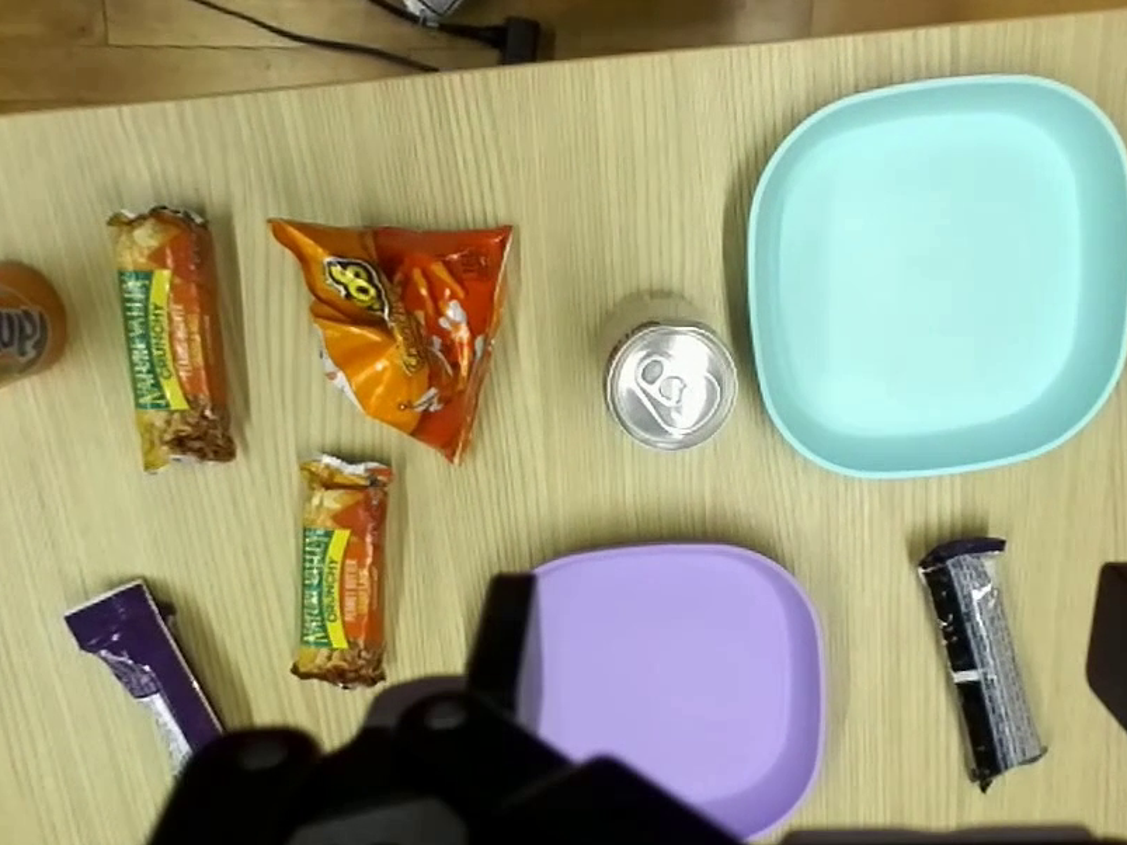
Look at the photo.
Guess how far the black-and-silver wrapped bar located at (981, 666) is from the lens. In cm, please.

57 cm

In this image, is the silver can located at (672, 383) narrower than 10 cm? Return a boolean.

true

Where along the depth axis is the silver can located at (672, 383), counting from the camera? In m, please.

0.42 m

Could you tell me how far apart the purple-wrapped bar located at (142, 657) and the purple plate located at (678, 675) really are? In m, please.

0.28 m

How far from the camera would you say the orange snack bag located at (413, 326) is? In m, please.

0.46 m

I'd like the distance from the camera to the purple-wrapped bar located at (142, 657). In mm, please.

531 mm

